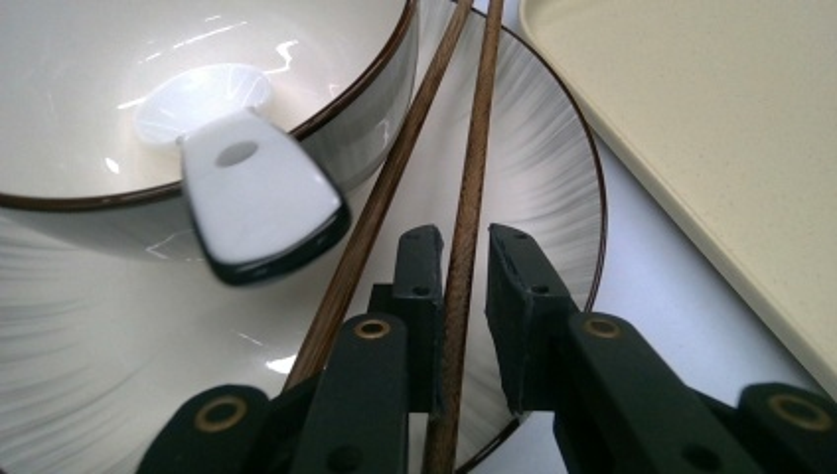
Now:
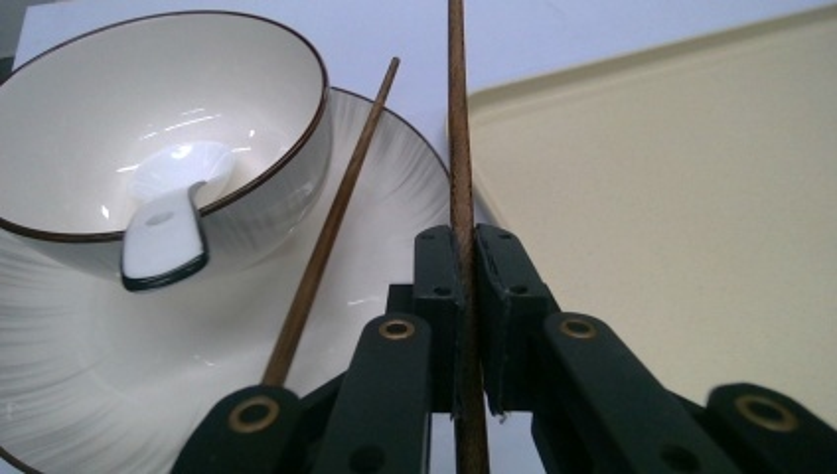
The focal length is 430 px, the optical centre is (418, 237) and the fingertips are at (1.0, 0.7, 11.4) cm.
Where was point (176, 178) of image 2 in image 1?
[196, 114]
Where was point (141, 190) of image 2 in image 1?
[153, 133]
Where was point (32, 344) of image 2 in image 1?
[51, 353]
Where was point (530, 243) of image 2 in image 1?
[652, 162]
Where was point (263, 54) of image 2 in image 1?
out of view
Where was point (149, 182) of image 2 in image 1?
[161, 122]
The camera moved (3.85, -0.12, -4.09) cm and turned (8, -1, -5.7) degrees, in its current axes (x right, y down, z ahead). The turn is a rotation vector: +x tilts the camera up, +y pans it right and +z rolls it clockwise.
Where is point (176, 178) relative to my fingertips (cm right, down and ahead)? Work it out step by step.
In image 1: (196, 114)
Lens distortion: small
Without the rotation = (196, 114) rotated by (-8, 1, 5.7) degrees = (222, 158)
Shift in x = 222 - 176 = 46 px
Pixels from centre = 222 - 418 = -196 px
Depth = (focal length * move right - pixels from centre * move ahead) / shift = (430 * 3.85 - (-196) * (-4.09)) / 46 = (1655.5 - 801.64) / 46 = 853.86 / 46 = 18.6 cm
Right of the camera = (x - centre x) * depth / focal length = (176 - 418) * 18.6 / 430 = -10.5 cm
Down from the camera = (y - centre y) * depth / focal length = (178 - 237) * 18.6 / 430 = -2.6 cm
Offset = (right, down, depth) - fingertips = (-10.5, -2.6, 18.6) - (1.0, 0.7, 11.4) = (-11.5, -3.3, 7.2) cm
Would the fingertips close on that exact spot? no
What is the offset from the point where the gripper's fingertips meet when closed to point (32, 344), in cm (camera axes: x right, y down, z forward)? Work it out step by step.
In image 1: (51, 353)
Lens distortion: small
Without the rotation = (51, 353) rotated by (-8, 1, 5.7) degrees = (36, 379)
Shift in y = 379 - 344 = 35 px
Pixels from centre = 379 - 237 = 142 px
Depth = (focal length * move down - pixels from centre * move ahead) / shift = (430 * (-0.12) - 142 * (-4.09)) / 35 = (-51.6 - (-580.78)) / 35 = 529.18 / 35 = 15.1 cm
Right of the camera ≈ -13.7 cm
Down from the camera ≈ 3.8 cm
Offset = (right, down, depth) - fingertips = (-13.7, 3.8, 15.1) - (1.0, 0.7, 11.4) = (-14.7, 3.1, 3.7) cm
Would the fingertips close on that exact spot? no
